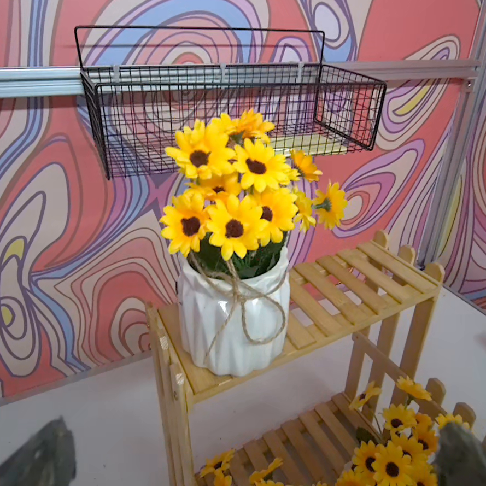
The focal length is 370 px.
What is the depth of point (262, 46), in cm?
59.3
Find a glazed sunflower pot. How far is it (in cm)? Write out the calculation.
Pixel: (236, 357)
Opposite edges: (180, 317), (288, 310)
Apparent span = sqrt((288 - 180)**2 + (317 - 310)**2) = 108 px
Actual span ~ 8.1 cm
Depth = focal length * actual span / apparent span = 370 * 8.1 / 108 = 27.8 cm
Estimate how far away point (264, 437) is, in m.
0.529
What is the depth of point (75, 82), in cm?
46.5
